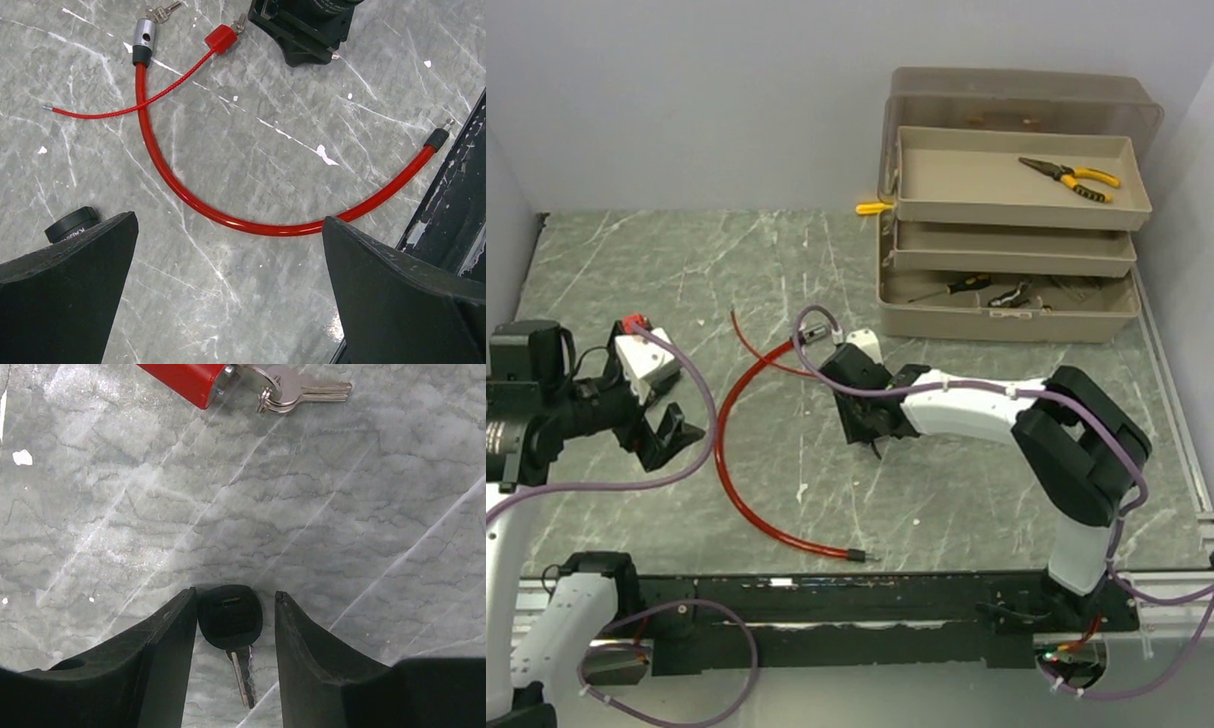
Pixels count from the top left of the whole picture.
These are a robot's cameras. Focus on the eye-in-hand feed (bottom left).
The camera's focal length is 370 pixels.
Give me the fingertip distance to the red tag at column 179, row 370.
8.5 centimeters
